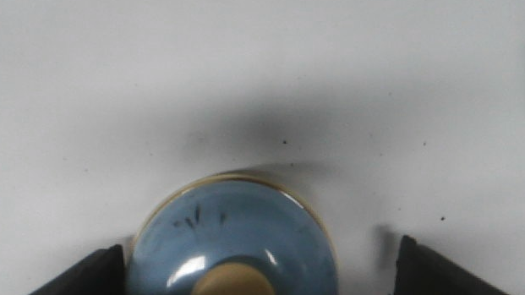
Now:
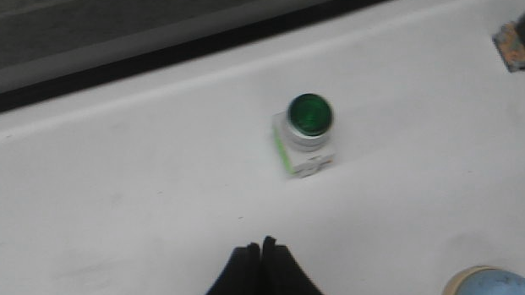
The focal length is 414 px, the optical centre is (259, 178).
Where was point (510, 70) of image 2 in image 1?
out of view
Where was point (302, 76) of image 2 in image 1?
out of view
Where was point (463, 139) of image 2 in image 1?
out of view
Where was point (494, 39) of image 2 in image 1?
out of view
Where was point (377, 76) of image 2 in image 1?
out of view
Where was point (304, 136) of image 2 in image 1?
out of view
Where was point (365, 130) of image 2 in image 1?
out of view
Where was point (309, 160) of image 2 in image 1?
out of view
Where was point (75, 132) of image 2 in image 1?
out of view
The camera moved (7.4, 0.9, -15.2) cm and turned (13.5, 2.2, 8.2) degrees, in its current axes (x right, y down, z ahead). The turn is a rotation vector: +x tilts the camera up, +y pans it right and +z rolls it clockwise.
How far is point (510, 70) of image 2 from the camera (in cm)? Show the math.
Match in image 1: out of view, so can't triangulate
Depth ~ 33.0 cm
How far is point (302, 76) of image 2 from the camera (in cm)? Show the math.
Match in image 1: out of view, so can't triangulate
Depth ~ 32.1 cm
